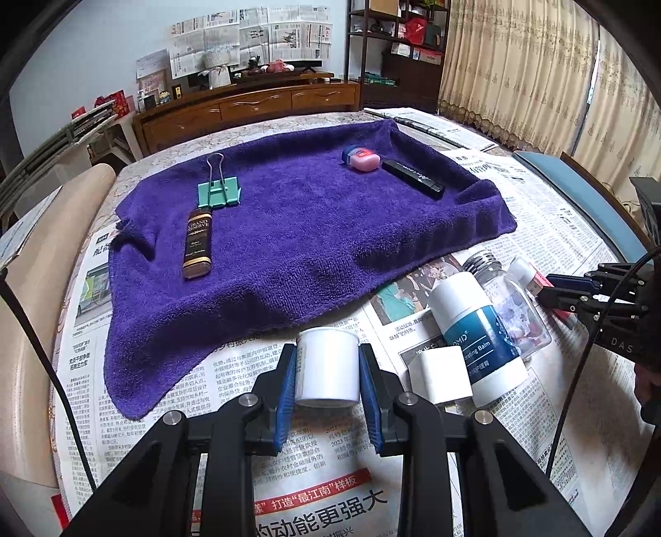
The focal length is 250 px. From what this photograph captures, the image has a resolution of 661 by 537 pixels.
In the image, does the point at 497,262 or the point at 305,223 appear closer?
the point at 497,262

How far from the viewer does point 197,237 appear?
0.182 metres

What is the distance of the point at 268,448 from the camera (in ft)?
0.199

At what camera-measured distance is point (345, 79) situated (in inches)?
69.10

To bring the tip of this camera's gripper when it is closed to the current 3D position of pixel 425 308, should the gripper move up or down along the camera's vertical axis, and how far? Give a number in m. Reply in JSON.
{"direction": "up", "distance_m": 0.021}

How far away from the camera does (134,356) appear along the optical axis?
0.110 meters

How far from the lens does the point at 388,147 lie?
298 mm

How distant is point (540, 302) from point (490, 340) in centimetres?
11.6

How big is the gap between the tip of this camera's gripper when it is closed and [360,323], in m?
0.034

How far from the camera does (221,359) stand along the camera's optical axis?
0.453 ft

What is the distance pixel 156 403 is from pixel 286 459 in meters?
0.084

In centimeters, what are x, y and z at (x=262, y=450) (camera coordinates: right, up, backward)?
(-1.8, -4.7, -6.1)

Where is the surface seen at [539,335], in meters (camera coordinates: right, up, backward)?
(0.130, -0.029, -0.112)

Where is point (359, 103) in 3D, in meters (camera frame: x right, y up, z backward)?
(0.285, 1.609, -1.780)

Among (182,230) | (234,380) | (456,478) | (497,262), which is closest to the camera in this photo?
(456,478)

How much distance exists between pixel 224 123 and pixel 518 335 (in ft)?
6.870

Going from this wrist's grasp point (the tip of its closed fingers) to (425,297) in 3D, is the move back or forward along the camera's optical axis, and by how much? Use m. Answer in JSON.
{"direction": "forward", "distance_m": 0.037}

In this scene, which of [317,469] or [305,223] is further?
[305,223]

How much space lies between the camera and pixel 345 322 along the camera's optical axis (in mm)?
155

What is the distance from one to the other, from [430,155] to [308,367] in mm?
279

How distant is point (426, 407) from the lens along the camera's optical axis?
0.068 meters

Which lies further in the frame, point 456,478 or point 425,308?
point 425,308

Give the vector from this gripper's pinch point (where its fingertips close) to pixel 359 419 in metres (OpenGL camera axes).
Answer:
(0.017, -0.034, 0.011)

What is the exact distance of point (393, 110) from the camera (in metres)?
0.508

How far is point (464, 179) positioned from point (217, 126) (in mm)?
1956

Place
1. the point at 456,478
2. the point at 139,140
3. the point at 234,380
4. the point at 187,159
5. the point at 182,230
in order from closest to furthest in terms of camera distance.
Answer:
the point at 456,478, the point at 234,380, the point at 182,230, the point at 187,159, the point at 139,140

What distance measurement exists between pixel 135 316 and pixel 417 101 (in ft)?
9.605
